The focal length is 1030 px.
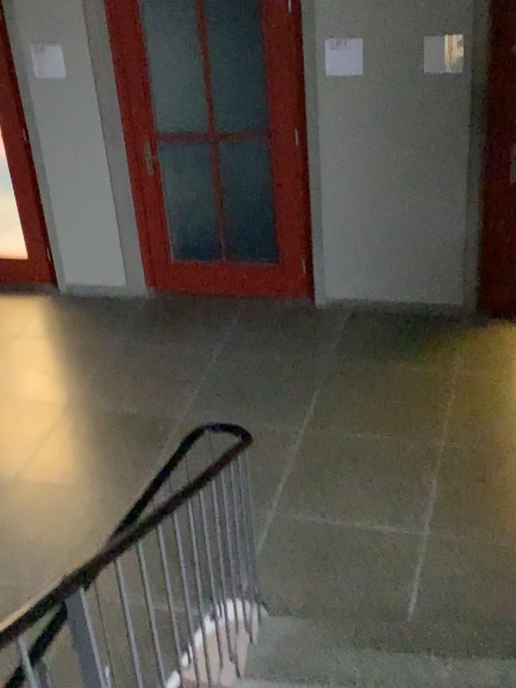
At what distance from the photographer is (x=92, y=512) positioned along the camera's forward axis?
4864 millimetres

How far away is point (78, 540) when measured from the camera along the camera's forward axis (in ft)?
15.4

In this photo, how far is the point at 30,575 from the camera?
15.0 feet

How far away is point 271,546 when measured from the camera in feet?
15.5

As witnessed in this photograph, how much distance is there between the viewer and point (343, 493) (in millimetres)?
5003

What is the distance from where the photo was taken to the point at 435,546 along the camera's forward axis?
4637 mm
